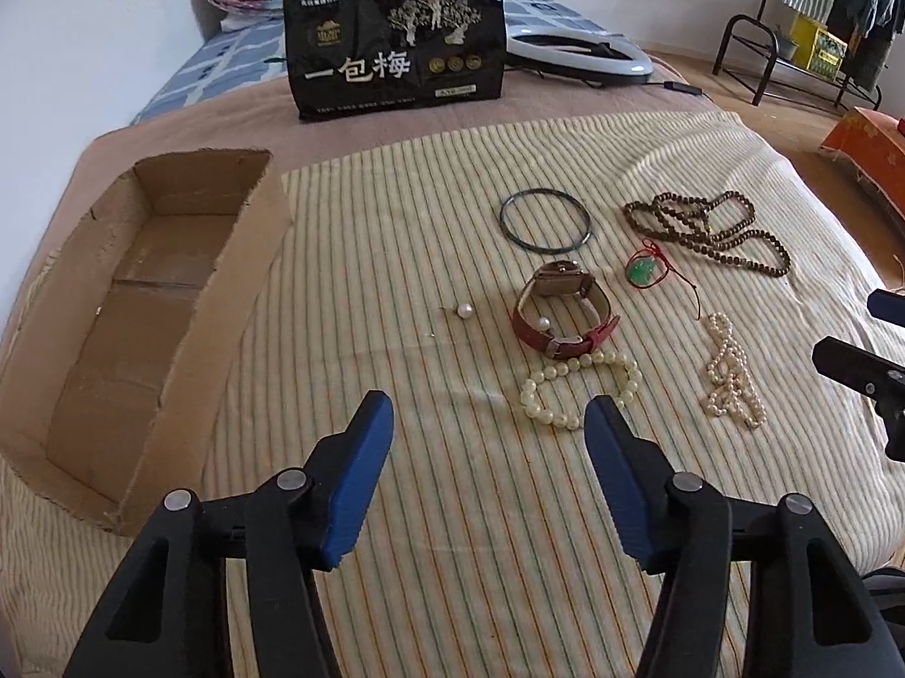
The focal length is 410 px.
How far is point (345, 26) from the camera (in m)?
0.330
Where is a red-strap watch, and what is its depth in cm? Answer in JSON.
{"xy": [561, 276], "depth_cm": 24.3}
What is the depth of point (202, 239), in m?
0.263
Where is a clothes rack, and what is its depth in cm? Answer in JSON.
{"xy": [763, 47], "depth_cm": 132.5}
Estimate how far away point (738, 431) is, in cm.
20.3
